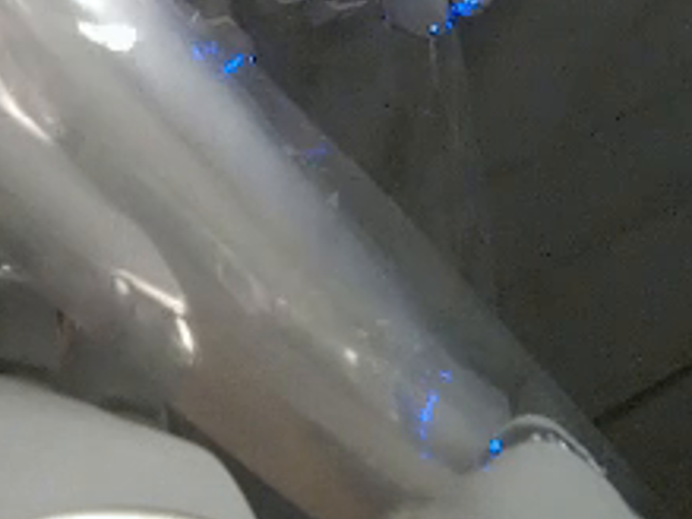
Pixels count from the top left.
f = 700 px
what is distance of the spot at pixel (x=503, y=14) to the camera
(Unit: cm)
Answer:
80.7
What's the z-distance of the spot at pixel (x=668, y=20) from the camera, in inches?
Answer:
31.9
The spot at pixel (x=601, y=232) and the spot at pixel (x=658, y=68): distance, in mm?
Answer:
183
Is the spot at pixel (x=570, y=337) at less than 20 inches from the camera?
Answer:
nope
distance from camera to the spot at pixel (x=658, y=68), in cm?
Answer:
78.1
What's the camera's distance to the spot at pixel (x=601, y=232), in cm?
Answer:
69.5
